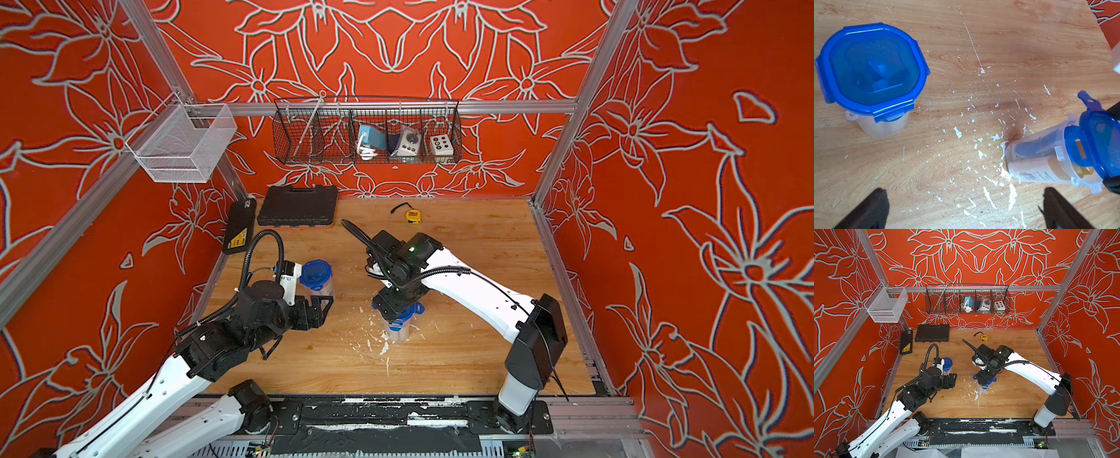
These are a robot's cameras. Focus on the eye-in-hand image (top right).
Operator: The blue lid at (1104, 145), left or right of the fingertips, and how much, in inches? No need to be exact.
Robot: 6 inches to the right.
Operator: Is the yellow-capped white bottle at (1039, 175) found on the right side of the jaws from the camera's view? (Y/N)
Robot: Y.
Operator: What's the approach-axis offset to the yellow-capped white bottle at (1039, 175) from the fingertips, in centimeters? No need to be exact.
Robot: ~12 centimeters.
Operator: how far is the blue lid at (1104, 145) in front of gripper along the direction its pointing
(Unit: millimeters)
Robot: ~86 millimeters.
